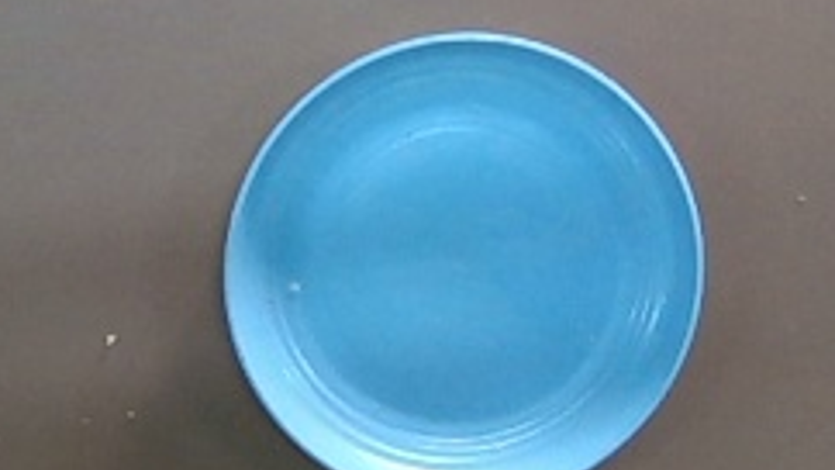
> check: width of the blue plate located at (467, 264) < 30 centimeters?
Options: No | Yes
Yes
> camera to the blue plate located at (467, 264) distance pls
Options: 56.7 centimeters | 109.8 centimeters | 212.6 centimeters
56.7 centimeters
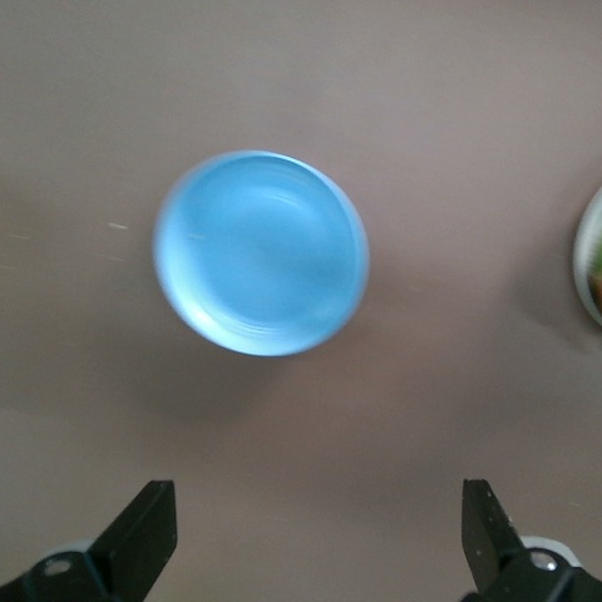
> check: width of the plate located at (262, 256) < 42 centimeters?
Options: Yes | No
Yes
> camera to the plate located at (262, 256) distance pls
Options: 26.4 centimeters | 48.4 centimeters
48.4 centimeters
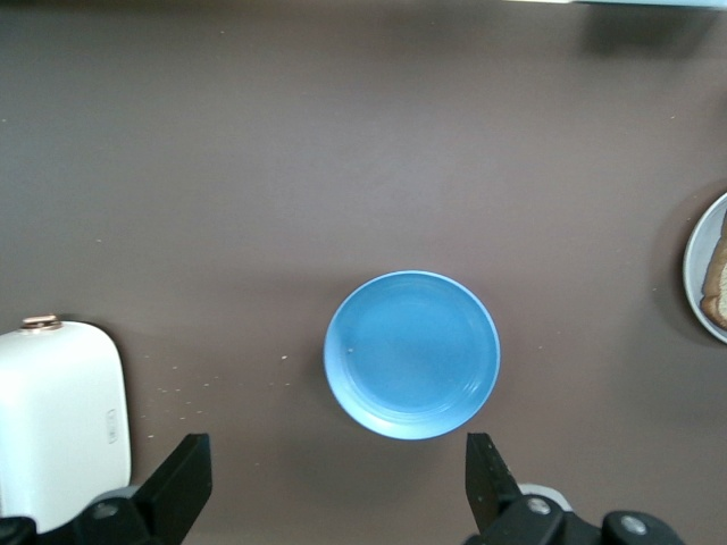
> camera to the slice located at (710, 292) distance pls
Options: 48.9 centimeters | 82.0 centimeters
48.9 centimeters
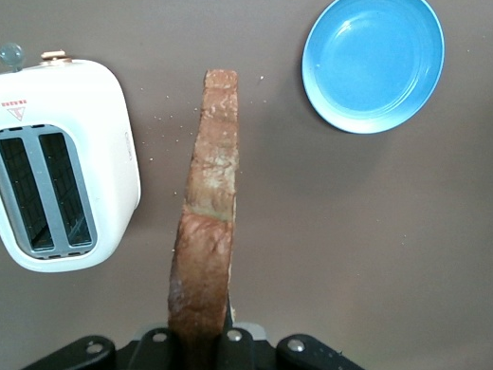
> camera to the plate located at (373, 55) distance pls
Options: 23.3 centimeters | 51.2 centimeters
51.2 centimeters
